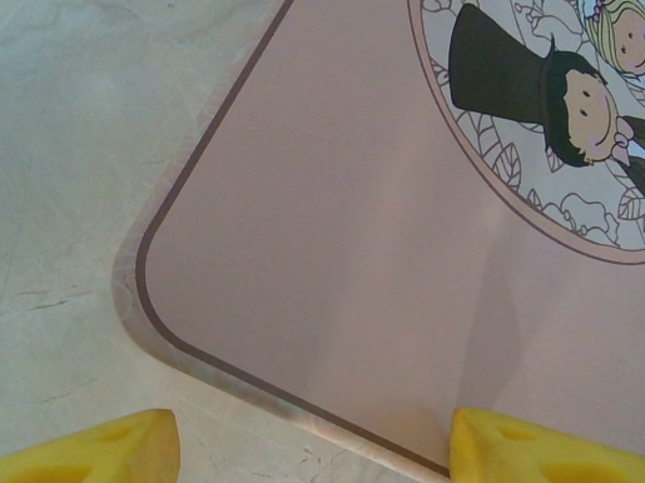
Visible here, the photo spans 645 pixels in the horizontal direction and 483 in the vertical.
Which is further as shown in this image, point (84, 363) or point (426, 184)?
point (84, 363)

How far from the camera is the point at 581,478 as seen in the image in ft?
0.234

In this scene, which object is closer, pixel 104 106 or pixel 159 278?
pixel 159 278

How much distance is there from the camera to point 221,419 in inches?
6.23

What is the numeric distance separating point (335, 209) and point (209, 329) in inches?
1.53

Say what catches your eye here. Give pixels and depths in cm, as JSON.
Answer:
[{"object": "pink tin", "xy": [391, 262], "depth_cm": 11.3}]

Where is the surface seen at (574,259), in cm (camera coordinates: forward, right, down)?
(13.6, 6.9, 0.5)

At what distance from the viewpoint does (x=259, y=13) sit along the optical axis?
0.194 m

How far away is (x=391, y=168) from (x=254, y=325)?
5.1cm

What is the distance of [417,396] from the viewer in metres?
0.106

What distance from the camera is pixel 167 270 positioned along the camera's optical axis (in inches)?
3.39

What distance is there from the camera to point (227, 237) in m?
0.094

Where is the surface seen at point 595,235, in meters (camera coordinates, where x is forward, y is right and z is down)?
(0.140, 0.077, -0.002)

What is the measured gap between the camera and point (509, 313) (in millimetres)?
124

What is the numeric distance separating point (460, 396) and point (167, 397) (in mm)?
91

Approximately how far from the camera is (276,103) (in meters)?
0.107

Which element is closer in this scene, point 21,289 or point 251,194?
point 251,194

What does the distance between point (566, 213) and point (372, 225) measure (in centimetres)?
6.2
